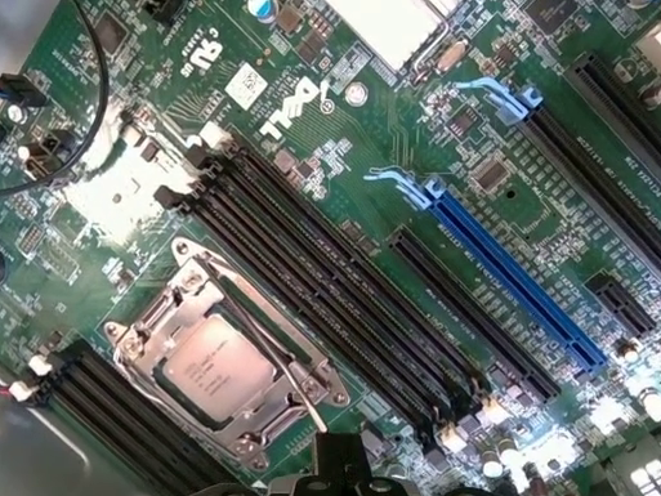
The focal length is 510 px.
Looking through the camera, how would the green motherboard located at (312, 160) have to move, left/right, up/down and forward/back, to end up at the metal-framed socket located at (146, 335)? Report lengths in centimetres. Use signs: + is right and up and forward.
(-7, -7, 4)
The cpu located at (213, 367) stays where it is. Does the green motherboard located at (312, 160) need to move up or down in the image to get there?
down
In this gripper camera view, is the cpu located at (213, 367) narrow enough to fit between fingers that open to 1.9 centimeters? Yes or no?
No.
Which lateral direction should the cpu located at (213, 367) be displaced in so that it is horizontally centred in the frame, the camera remaining stationary?
right
